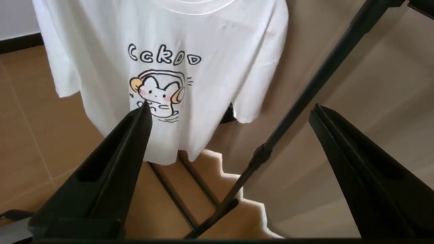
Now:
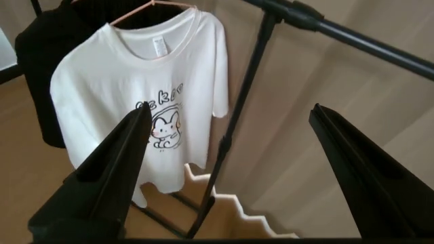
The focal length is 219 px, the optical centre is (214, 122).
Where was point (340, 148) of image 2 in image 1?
on the gripper
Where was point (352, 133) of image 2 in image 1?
on the gripper
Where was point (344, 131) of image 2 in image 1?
on the gripper
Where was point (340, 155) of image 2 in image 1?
on the gripper
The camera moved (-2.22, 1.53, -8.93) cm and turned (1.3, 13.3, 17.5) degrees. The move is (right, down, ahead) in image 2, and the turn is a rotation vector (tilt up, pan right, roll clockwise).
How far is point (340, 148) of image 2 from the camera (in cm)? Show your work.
Match in image 1: it moves with the camera, so can't triangulate
Estimated depth ≈ 10.9 cm
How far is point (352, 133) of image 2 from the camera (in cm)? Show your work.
Match in image 1: it moves with the camera, so can't triangulate
Estimated depth ≈ 10.8 cm
